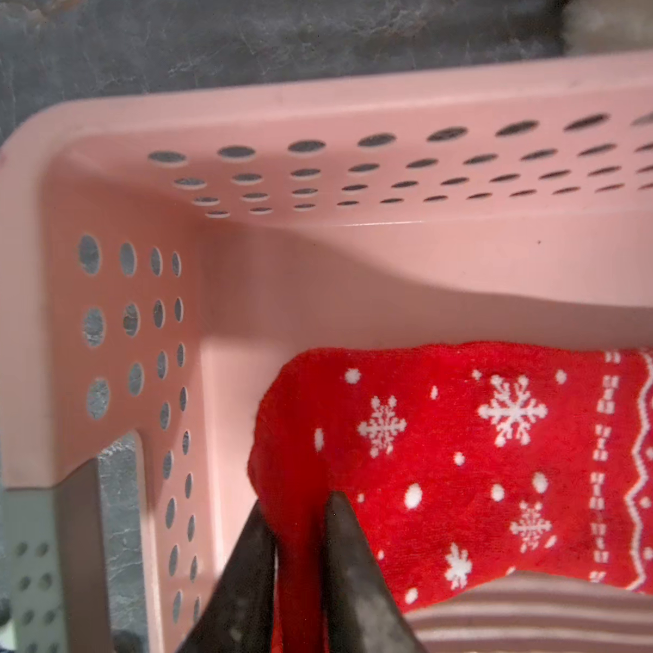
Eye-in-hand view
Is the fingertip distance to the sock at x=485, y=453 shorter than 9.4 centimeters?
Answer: Yes.
